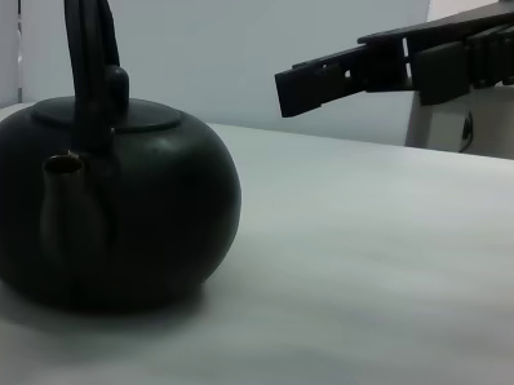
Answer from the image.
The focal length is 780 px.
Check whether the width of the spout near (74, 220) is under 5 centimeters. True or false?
true

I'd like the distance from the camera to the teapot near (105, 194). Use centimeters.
Around 32.3 centimeters.

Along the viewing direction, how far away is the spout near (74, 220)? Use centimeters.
It's roughly 29.2 centimeters from the lens.

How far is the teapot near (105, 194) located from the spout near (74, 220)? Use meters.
It's about 0.034 meters.

